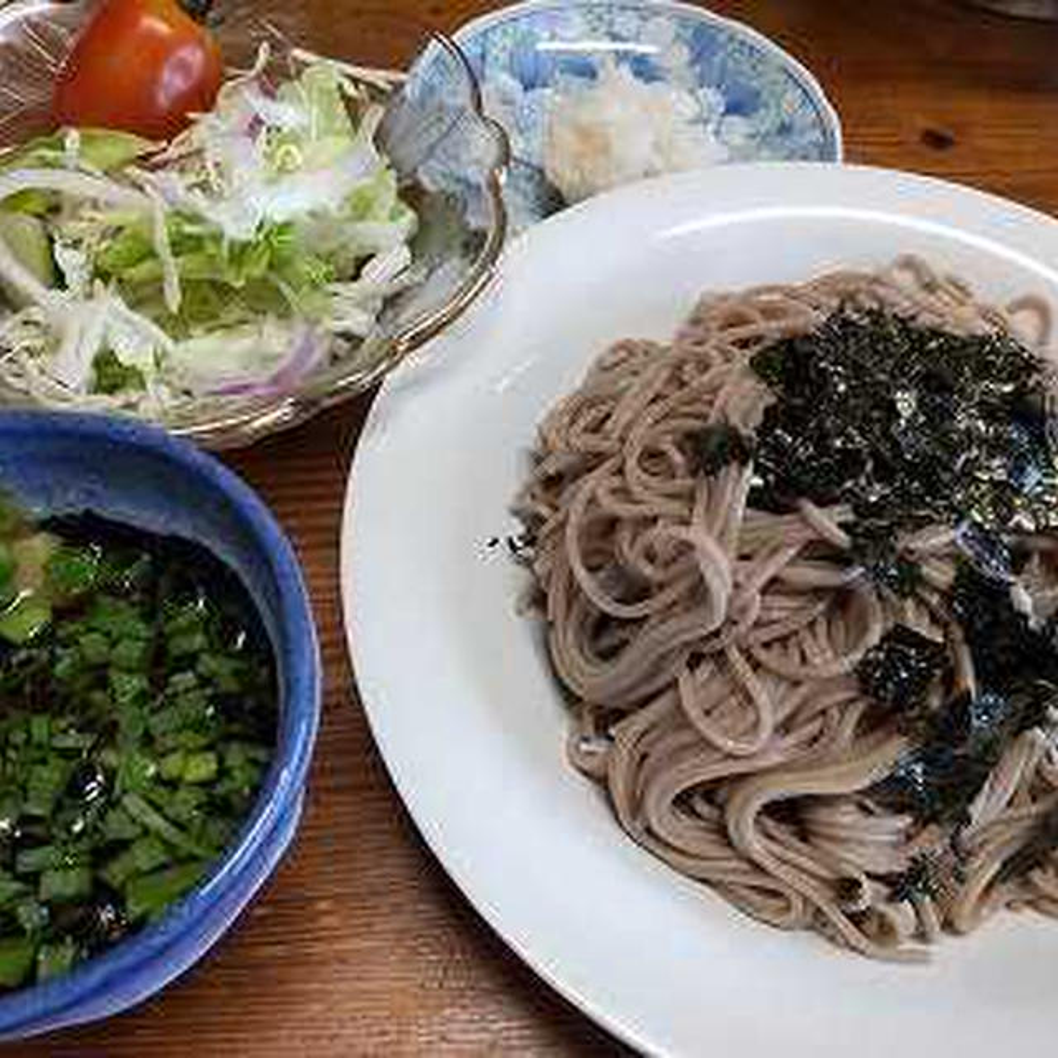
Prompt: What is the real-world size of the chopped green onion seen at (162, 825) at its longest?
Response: 0.021 meters

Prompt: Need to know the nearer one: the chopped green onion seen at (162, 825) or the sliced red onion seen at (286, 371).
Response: the chopped green onion

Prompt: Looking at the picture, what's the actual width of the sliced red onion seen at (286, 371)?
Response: 0.007 meters

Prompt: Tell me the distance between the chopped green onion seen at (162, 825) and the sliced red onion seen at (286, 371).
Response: 0.142 meters

